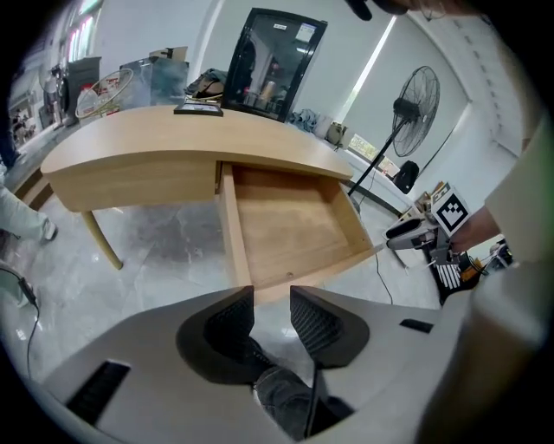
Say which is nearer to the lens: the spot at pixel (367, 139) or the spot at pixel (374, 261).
spot at pixel (374, 261)
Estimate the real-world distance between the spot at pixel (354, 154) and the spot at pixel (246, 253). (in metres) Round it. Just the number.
1.89
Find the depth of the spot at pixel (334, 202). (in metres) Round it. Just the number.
0.40
